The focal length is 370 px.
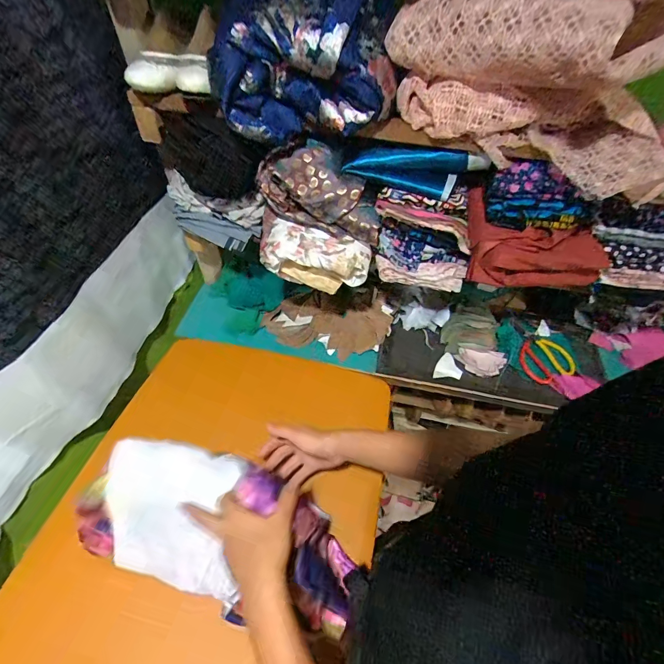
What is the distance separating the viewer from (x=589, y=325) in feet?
3.229

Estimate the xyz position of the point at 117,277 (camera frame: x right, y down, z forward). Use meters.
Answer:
(-0.474, -0.120, 0.807)

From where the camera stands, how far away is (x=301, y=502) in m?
0.544

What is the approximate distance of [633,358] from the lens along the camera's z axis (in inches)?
37.14

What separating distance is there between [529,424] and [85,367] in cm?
110.2

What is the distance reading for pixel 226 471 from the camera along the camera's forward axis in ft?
1.461

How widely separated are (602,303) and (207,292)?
1.096 metres

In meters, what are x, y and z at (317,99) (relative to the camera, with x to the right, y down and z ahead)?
(-0.021, -0.342, 0.537)

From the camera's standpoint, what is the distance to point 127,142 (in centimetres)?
70.4

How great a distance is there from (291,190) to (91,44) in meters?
0.397

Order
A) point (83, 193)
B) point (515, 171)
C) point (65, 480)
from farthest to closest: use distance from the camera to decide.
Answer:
point (65, 480), point (83, 193), point (515, 171)

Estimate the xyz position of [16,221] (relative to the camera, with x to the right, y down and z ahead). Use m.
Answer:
(-0.465, -0.163, 0.538)

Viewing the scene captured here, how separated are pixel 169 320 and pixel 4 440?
509 millimetres

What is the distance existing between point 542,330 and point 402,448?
63.4 centimetres

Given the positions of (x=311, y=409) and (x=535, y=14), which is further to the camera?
(x=311, y=409)

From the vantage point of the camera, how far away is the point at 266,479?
0.446 meters

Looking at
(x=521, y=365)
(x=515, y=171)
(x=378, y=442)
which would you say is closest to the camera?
(x=378, y=442)

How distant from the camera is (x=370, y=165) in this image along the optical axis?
634 mm

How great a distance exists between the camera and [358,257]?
674 mm

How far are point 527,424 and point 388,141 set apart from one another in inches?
32.98

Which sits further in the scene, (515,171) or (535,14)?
(515,171)

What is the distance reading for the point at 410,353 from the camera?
890 millimetres

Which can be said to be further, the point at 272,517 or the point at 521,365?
the point at 521,365
